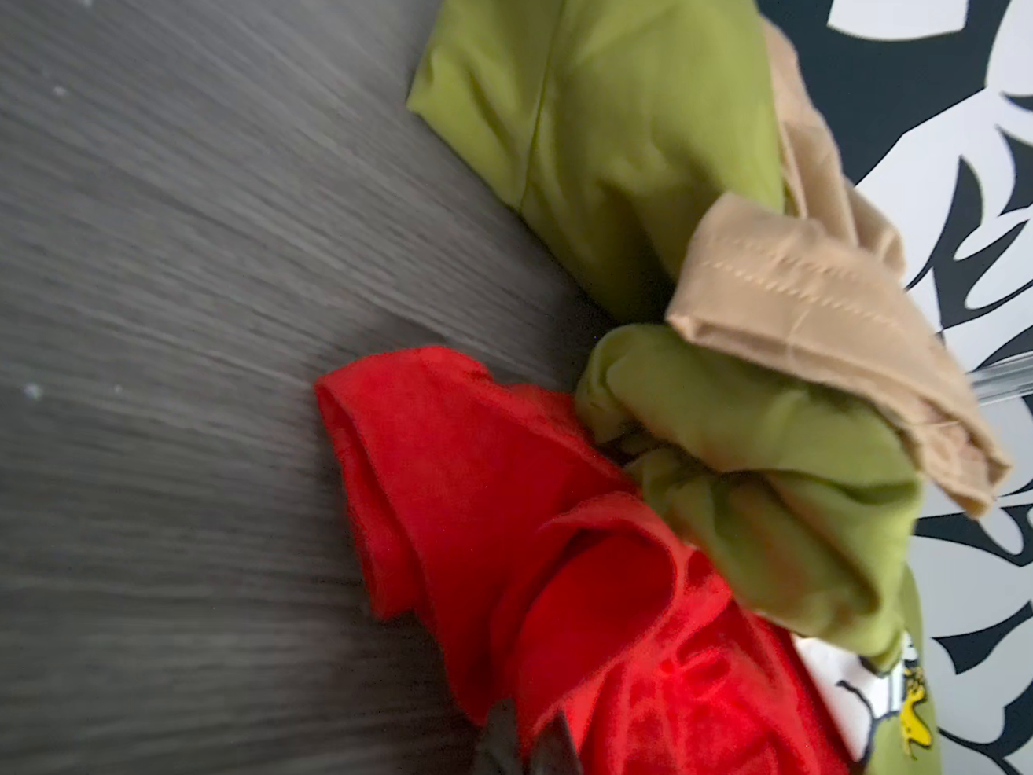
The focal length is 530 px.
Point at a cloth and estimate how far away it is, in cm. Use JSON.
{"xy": [597, 89], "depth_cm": 13.3}
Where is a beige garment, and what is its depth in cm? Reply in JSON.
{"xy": [792, 296], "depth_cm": 11.6}
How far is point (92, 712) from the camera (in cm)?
7.6
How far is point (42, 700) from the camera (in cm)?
7.3
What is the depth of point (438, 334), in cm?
14.8
